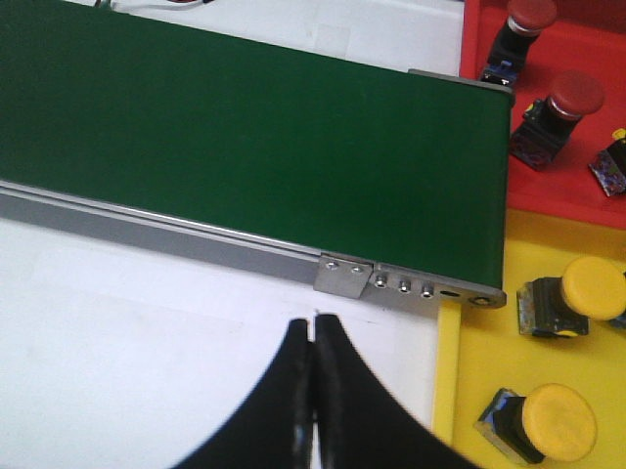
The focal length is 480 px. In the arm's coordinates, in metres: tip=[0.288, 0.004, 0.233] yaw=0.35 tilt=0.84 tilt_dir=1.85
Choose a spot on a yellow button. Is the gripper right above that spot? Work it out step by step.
Yellow button: at (558, 415)
Going straight down, the gripper lands at: (298, 430)
Offset right in the picture: about 0.132 m
Offset up in the picture: about 0.000 m
Picture right, in the arm's axes = (cos(yaw), sin(yaw)) = (cos(0.35), sin(0.35)) = (0.939, 0.343)
Picture up, in the arm's axes = (-sin(yaw), cos(yaw)) = (-0.343, 0.939)
Move = offset right * picture right + offset up * picture up = 0.132 * (0.939, 0.343) + 0.000 * (-0.343, 0.939) = (0.124, 0.045) m
Goal = tip + move = (0.288, 0.004) + (0.124, 0.045) = (0.412, 0.049) m
Distance to move = sqrt(0.124^2 + 0.045^2) = 0.132 m
Lined up (within 0.02 m)? 0.132 >= 0.02, so no
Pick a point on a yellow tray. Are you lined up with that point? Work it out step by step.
Yellow tray: at (483, 357)
Going straight down, the gripper lands at: (298, 430)
Offset right in the picture: about 0.129 m
Offset up in the picture: about 0.045 m
Picture right, in the arm's axes = (cos(yaw), sin(yaw)) = (cos(0.35), sin(0.35)) = (0.939, 0.343)
Picture up, in the arm's axes = (-sin(yaw), cos(yaw)) = (-0.343, 0.939)
Move = offset right * picture right + offset up * picture up = 0.129 * (0.939, 0.343) + 0.045 * (-0.343, 0.939) = (0.106, 0.087) m
Goal = tip + move = (0.288, 0.004) + (0.106, 0.087) = (0.394, 0.091) m
Distance to move = sqrt(0.106^2 + 0.087^2) = 0.137 m
Lined up (within 0.02 m)? 0.137 >= 0.02, so no
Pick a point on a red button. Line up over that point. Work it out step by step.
Red button: at (533, 15)
Going straight down, the gripper lands at: (298, 430)
Offset right in the picture: about 0.181 m
Offset up in the picture: about 0.285 m
Picture right, in the arm's axes = (cos(yaw), sin(yaw)) = (cos(0.35), sin(0.35)) = (0.939, 0.343)
Picture up, in the arm's axes = (-sin(yaw), cos(yaw)) = (-0.343, 0.939)
Move = offset right * picture right + offset up * picture up = 0.181 * (0.939, 0.343) + 0.285 * (-0.343, 0.939) = (0.072, 0.330) m
Goal = tip + move = (0.288, 0.004) + (0.072, 0.330) = (0.360, 0.334) m
Distance to move = sqrt(0.072^2 + 0.330^2) = 0.338 m
Lined up to begin with (within 0.02 m)? 0.338 >= 0.02, so no
